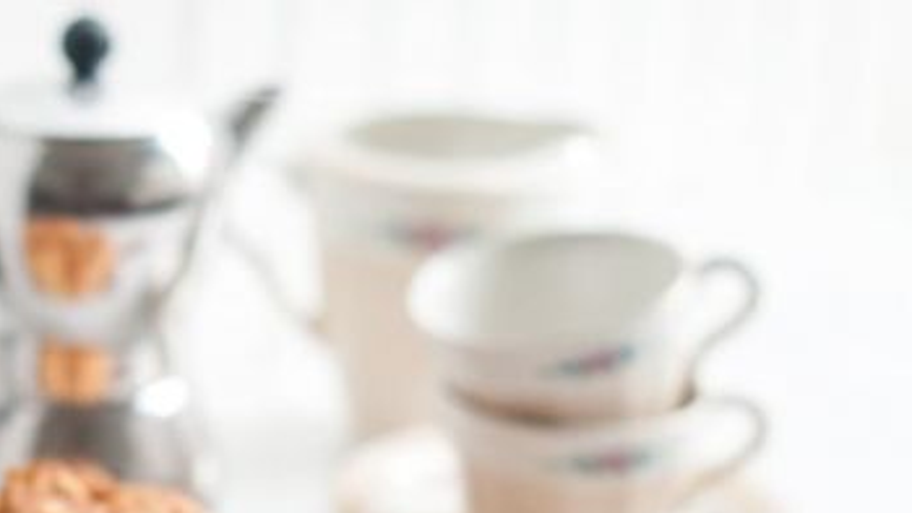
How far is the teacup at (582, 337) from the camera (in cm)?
108.7
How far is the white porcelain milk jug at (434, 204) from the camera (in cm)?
119.6
